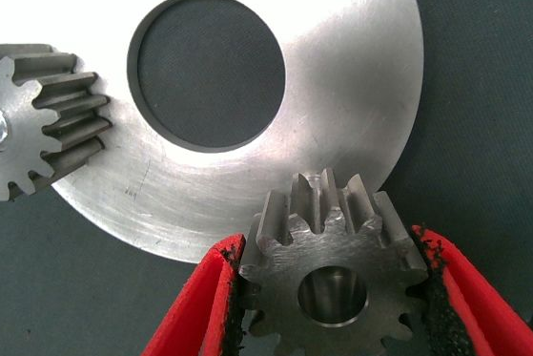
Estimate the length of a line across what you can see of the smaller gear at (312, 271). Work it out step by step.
Physical size ~ 3.9 cm
Edges: (247, 283), (419, 252)
Size in the image = sqrt((419 - 247)**2 + (283 - 252)**2) = 175 px
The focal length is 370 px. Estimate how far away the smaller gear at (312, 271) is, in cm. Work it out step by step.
Distance = focal length * physical size / size in the image = 370 * 3.9 / 175 = 8.2 cm
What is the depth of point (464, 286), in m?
0.07
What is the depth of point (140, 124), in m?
0.12
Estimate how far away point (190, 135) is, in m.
0.13
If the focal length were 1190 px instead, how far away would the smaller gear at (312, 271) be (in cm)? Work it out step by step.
Distance = focal length * physical size / size in the image = 1190 * 3.9 / 175 = 26.5 cm
